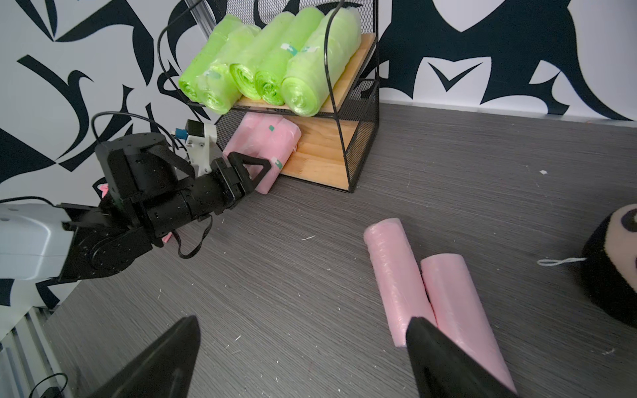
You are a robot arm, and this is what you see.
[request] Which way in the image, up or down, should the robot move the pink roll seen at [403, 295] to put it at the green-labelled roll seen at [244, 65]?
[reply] up
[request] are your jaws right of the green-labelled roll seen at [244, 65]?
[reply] yes
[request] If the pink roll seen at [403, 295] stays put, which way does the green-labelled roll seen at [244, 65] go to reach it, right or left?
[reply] right
